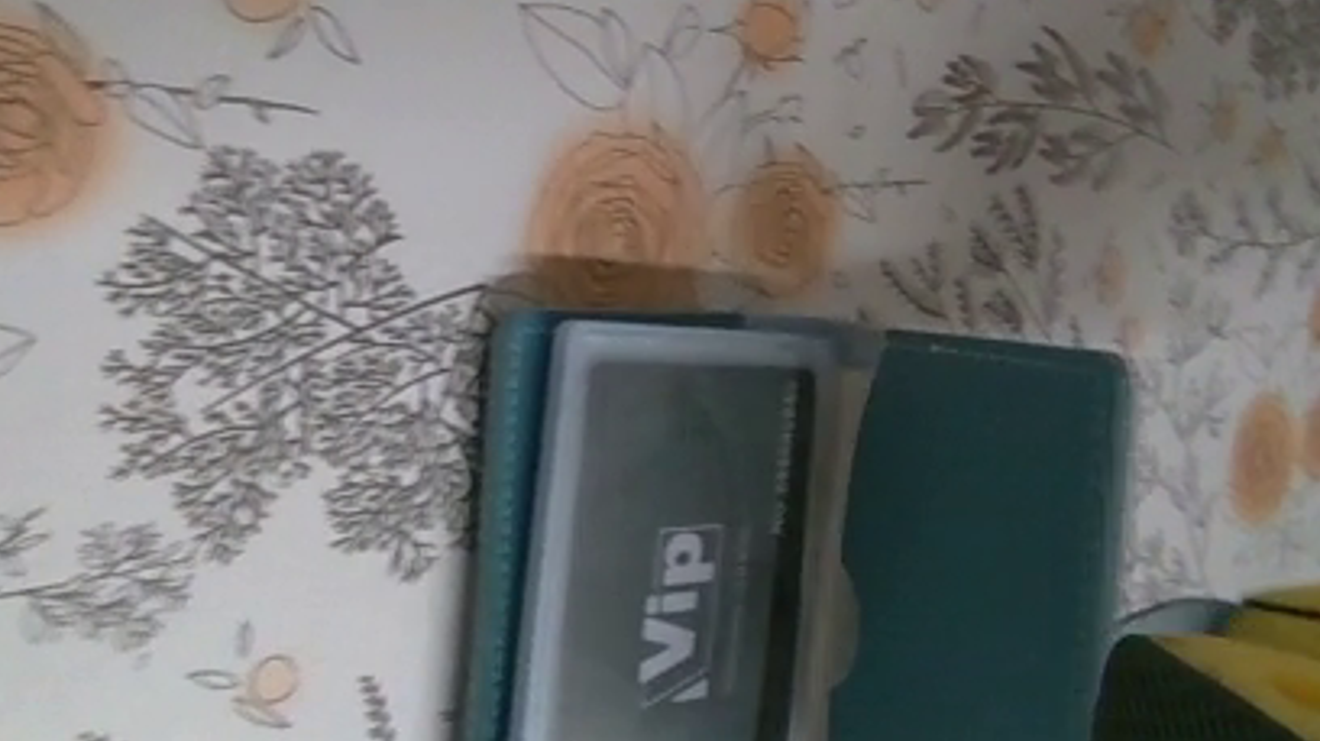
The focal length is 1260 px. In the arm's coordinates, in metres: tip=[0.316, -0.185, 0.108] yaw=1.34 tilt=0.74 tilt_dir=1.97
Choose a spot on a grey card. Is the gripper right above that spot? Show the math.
Grey card: pixel (674, 661)
Spot straight below the gripper: (98, 476)
Gap right in the image ≈ 0.096 m
Gap up in the image ≈ -0.045 m
Image right, in the arm's axes = (cos(yaw), sin(yaw)) = (cos(1.34), sin(1.34)) = (0.229, 0.973)
Image up, in the arm's axes = (-sin(yaw), cos(yaw)) = (-0.973, 0.229)
Move = gap right · image right + gap up · image up = 0.096 · (0.229, 0.973) + (-0.045) · (-0.973, 0.229) = (0.066, 0.083) m
New position = tip + move = (0.316, -0.185) + (0.066, 0.083) = (0.382, -0.102) m
Distance to move = √(0.066² + 0.083²) = 0.106 m
Lined up (within 0.02 m)? 0.106 ≥ 0.02, so no
